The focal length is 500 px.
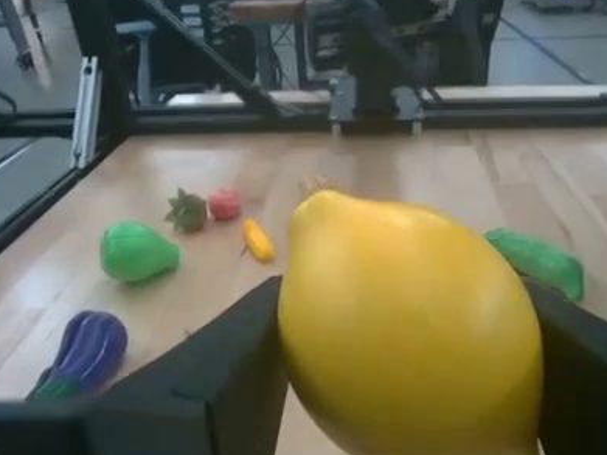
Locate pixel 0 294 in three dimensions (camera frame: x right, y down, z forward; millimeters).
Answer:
(-248, 55, 437)

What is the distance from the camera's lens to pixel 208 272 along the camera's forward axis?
436 mm

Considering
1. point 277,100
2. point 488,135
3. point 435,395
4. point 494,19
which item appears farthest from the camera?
point 277,100

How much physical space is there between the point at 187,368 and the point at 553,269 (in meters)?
0.36

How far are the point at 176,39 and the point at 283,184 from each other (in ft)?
0.87

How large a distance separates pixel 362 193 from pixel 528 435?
0.46 metres

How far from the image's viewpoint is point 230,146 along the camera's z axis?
68.1 centimetres

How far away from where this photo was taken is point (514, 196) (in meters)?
0.51

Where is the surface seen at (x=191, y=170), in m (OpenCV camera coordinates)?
(-0.134, -0.070, 0.629)

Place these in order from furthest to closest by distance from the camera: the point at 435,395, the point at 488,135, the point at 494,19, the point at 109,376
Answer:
1. the point at 488,135
2. the point at 494,19
3. the point at 109,376
4. the point at 435,395

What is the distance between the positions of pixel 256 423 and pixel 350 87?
665 millimetres

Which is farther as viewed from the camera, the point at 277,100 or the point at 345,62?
the point at 277,100

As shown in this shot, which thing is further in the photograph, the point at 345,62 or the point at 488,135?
the point at 488,135

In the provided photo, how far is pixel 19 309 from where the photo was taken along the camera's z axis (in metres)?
0.41

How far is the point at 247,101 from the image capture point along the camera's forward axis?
27.66 inches

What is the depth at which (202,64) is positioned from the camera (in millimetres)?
692

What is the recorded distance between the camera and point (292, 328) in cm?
8.4

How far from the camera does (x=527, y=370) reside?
76mm

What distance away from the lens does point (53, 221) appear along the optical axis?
0.54m

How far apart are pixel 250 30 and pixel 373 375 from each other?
1.91 metres

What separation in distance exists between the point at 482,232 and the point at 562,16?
5336mm

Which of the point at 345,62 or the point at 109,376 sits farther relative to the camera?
the point at 345,62

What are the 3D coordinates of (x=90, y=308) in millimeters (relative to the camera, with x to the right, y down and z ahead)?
(-165, 63, 409)
